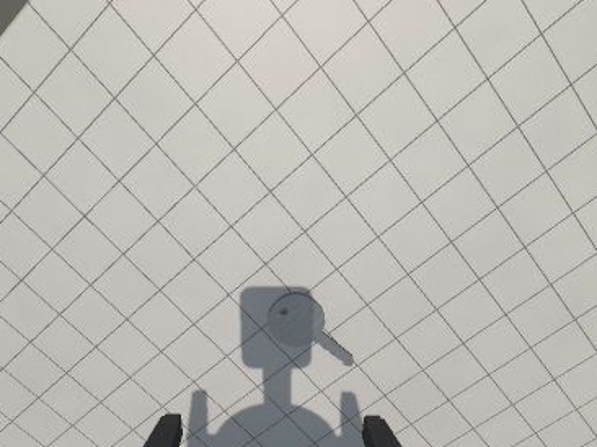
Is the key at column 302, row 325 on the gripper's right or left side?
right
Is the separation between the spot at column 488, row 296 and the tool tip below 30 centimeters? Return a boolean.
True
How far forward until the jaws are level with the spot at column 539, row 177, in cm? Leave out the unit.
5.7
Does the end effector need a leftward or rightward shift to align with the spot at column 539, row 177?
right
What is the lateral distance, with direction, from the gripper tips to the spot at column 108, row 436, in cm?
9.2 left
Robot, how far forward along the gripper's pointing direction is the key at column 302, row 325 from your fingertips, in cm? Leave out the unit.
5.2
